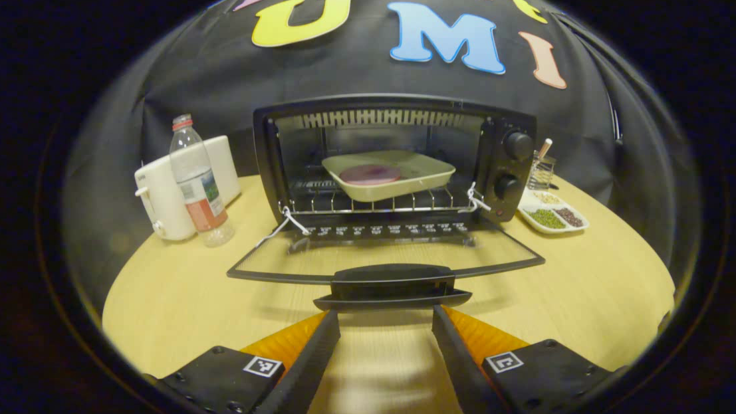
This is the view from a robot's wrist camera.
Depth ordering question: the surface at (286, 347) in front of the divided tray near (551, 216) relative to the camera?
Yes.
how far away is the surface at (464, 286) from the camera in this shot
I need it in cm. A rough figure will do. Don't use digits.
Twenty centimetres.
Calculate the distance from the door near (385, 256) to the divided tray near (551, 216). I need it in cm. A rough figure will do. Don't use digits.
Thirty-one centimetres.
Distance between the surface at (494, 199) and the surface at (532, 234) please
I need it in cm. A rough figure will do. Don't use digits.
Eleven centimetres.
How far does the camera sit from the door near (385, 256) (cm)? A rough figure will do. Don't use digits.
Twenty-five centimetres.
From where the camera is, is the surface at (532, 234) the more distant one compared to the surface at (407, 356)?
Yes.
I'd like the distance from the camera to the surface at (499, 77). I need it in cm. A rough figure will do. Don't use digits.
Forty-three centimetres.
